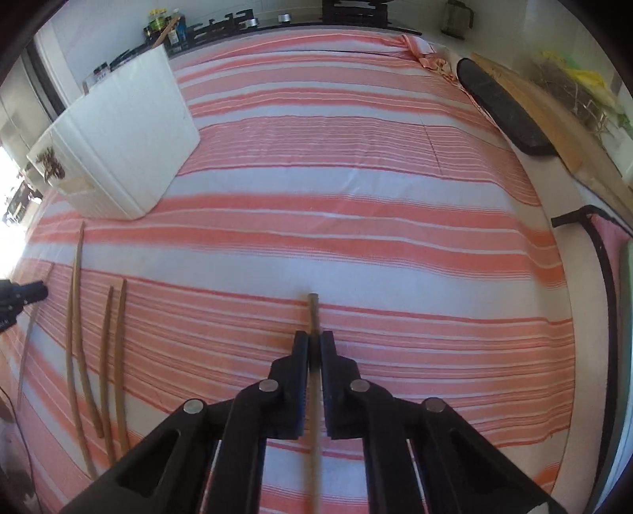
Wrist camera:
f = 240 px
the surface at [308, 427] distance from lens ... 4.2 in
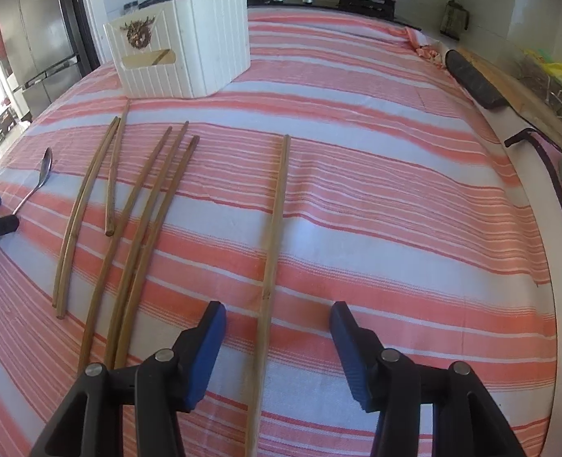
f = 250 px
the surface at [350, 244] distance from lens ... 5.7 in
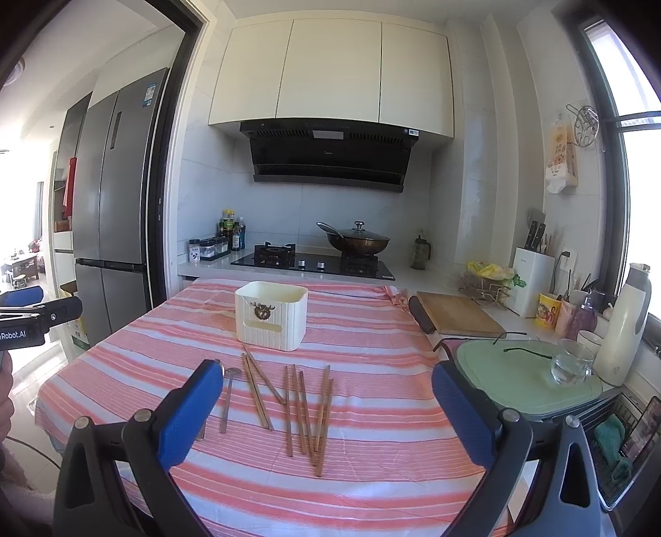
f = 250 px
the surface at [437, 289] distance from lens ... 40.0 in
